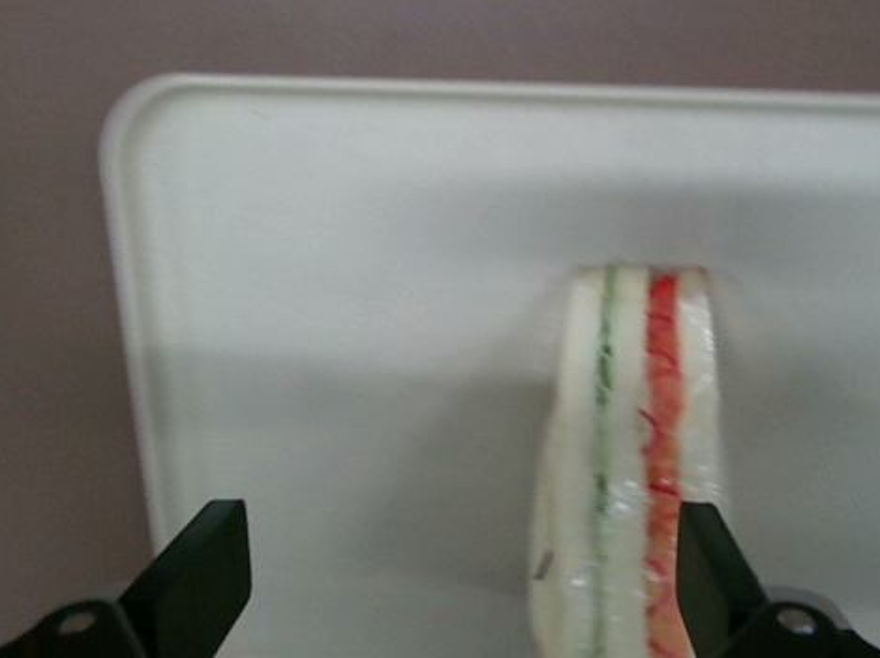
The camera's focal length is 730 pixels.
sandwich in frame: Y
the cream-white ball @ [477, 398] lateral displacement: Not visible
